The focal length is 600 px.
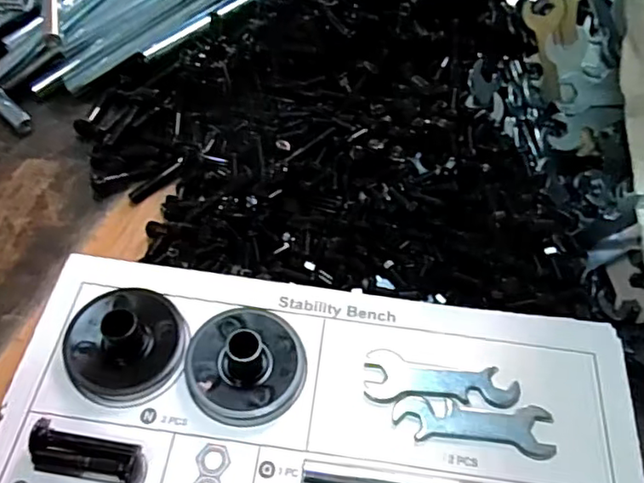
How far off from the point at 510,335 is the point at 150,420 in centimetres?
23.2

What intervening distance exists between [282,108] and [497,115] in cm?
16.5

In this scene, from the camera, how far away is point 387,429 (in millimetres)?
353

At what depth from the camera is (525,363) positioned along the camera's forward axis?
38.1cm

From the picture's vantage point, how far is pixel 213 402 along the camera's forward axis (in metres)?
0.35

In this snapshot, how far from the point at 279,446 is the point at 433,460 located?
89mm

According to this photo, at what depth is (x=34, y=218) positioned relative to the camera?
0.47m

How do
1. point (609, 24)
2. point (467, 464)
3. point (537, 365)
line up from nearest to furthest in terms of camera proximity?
point (467, 464)
point (537, 365)
point (609, 24)

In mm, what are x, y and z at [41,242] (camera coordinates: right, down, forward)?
(-212, 1, 452)

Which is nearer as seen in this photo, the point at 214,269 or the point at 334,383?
the point at 334,383

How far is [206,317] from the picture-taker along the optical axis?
384 mm

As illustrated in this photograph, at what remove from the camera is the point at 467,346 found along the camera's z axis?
38.6 cm

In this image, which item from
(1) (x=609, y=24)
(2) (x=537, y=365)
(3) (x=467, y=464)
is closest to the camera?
(3) (x=467, y=464)

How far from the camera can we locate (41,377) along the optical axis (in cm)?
35.8

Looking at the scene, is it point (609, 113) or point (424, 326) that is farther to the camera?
point (609, 113)

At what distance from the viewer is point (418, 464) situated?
0.34 meters

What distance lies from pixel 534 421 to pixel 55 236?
361 millimetres

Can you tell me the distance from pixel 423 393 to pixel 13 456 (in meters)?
0.24

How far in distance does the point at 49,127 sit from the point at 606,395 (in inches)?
18.89

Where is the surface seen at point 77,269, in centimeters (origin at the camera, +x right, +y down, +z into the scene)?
(-16.4, 1.9, 40.3)

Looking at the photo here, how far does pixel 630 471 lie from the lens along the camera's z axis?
347 mm

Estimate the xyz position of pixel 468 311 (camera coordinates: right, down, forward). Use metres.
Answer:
(0.099, 0.048, 0.406)
